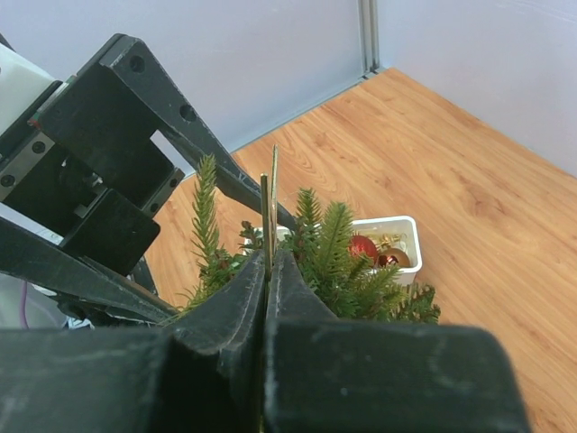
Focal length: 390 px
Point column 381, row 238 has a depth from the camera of 0.619 m.
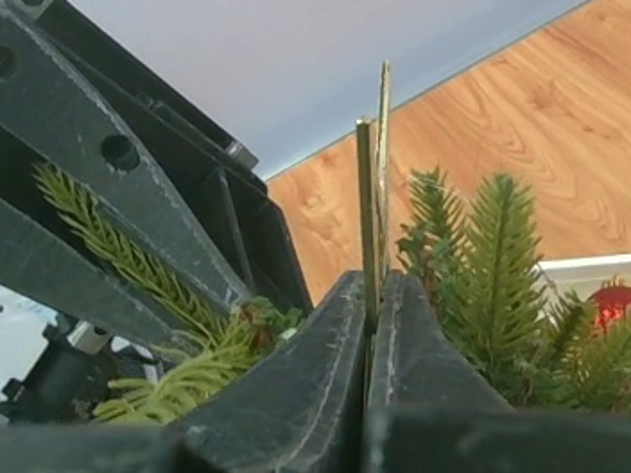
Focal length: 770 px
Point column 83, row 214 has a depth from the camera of 0.189 m.
